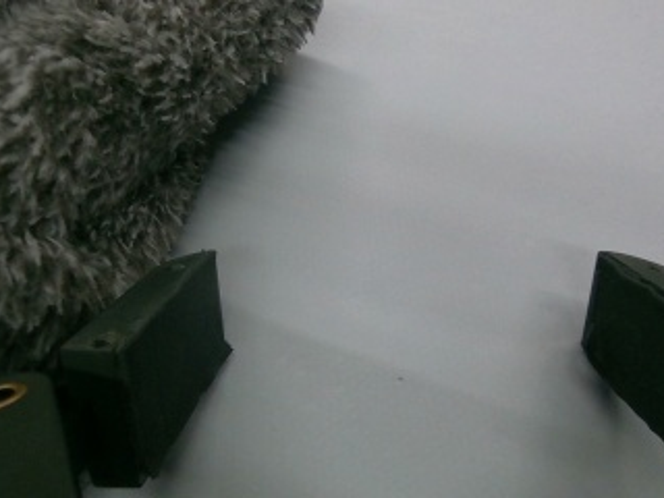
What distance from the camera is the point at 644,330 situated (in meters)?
0.07

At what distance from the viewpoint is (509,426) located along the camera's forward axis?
0.09 meters

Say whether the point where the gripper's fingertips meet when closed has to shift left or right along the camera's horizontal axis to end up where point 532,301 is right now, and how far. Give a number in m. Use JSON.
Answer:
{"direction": "right", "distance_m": 0.030}

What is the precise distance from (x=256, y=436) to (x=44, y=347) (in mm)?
44

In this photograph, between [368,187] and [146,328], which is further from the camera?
[368,187]

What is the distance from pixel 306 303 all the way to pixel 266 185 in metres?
0.04

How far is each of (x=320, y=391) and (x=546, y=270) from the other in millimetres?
61

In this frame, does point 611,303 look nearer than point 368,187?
Yes

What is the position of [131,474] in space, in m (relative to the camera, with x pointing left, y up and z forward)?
(0.029, -0.033, 0.068)

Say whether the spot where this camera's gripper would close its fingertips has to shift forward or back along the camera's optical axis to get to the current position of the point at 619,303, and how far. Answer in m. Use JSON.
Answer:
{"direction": "back", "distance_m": 0.036}

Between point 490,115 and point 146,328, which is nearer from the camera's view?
point 146,328

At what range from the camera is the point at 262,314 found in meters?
0.11

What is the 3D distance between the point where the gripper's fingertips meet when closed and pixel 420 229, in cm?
1.3

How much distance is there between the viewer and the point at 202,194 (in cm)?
12.4

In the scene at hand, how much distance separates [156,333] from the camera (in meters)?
0.07

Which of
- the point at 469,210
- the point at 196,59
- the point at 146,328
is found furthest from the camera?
the point at 469,210

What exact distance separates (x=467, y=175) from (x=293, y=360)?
0.07m

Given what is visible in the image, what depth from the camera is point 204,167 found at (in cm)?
12.7

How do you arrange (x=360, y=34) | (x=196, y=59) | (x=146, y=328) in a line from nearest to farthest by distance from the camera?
1. (x=146, y=328)
2. (x=196, y=59)
3. (x=360, y=34)

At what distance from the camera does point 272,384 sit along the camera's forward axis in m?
0.10

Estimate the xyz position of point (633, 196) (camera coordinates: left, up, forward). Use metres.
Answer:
(-0.079, 0.014, 0.112)

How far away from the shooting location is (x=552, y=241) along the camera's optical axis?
109mm

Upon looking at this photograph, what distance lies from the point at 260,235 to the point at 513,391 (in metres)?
0.07

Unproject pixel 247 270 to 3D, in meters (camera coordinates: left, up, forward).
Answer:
(0.020, -0.005, 0.113)

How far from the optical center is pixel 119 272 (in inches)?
3.40

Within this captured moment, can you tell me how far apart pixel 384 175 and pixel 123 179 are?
6.4 centimetres

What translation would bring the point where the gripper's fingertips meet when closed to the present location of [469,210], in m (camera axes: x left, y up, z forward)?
(-0.018, 0.016, 0.004)
